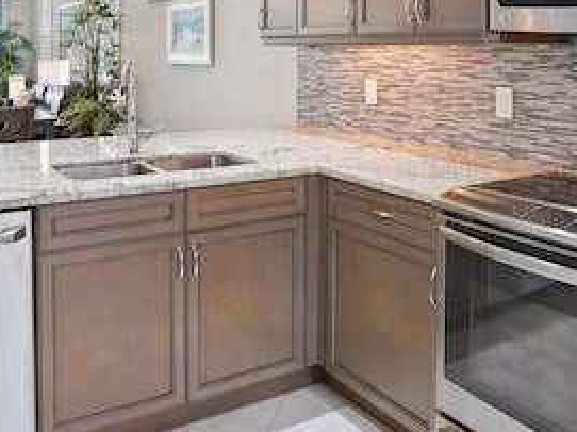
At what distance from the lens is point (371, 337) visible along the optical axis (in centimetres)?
271

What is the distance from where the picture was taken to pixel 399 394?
2.60 metres

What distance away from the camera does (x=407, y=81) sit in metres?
3.29

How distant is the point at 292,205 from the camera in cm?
282

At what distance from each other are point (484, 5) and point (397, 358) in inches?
47.8

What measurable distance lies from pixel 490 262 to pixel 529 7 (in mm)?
768

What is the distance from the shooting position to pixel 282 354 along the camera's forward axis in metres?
2.93

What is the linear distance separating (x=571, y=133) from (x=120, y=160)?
1.68m

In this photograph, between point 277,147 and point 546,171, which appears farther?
point 277,147

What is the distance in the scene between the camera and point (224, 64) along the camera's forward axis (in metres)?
4.94

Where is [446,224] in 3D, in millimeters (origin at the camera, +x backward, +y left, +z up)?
(-2210, -464, -20)

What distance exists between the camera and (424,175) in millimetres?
2579

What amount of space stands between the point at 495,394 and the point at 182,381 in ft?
3.63

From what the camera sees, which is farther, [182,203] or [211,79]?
[211,79]

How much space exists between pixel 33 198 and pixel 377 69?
1.81 metres

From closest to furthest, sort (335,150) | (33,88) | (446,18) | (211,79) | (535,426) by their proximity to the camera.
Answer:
(535,426), (446,18), (335,150), (211,79), (33,88)

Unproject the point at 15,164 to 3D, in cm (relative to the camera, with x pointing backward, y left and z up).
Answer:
(-271, 99, 19)

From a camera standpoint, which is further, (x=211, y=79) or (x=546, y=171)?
(x=211, y=79)

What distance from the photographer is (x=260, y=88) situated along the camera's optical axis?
4488 mm

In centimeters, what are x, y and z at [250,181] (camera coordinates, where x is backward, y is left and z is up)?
(-270, 14, 13)

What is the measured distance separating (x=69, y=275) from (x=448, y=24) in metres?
1.53

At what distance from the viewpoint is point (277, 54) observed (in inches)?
167

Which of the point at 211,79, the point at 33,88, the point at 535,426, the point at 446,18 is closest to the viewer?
the point at 535,426
